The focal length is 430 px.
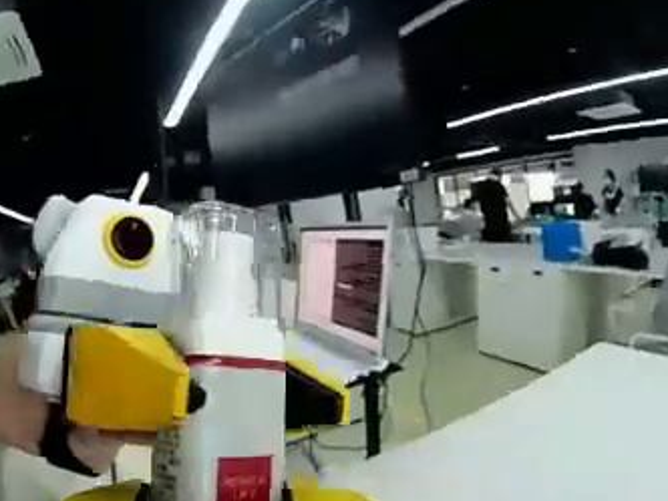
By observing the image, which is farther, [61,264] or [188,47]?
[188,47]

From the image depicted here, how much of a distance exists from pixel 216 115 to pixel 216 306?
39.08 inches

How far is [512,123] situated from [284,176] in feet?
17.820

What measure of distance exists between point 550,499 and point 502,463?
125mm

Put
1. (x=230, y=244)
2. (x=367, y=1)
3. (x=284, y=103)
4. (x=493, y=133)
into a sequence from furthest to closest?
(x=493, y=133)
(x=284, y=103)
(x=367, y=1)
(x=230, y=244)

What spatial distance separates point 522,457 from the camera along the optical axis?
0.589m

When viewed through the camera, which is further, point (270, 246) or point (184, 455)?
point (270, 246)

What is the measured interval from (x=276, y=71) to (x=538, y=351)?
2558 millimetres

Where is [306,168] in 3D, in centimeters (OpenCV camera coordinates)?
(-4.4, -14.7, 75.2)

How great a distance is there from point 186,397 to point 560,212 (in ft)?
20.099

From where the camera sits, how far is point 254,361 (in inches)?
3.37

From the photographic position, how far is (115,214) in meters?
0.187

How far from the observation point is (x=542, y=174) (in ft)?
17.624

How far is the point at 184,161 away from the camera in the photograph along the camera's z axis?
60.13 inches

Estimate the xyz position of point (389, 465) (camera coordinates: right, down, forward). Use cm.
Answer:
(10.7, 33.9, 62.6)

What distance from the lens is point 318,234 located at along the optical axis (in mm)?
935

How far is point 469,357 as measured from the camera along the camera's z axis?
10.362 feet

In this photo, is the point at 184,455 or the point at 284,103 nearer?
the point at 184,455

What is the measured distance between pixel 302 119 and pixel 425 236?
328.4 cm

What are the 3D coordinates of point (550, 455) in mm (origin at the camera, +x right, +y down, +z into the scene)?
(378, 308, 576)

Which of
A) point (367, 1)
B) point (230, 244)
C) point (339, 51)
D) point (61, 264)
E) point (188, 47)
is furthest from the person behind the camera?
point (188, 47)

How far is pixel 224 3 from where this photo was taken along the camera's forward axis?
7.208ft

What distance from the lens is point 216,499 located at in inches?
3.05
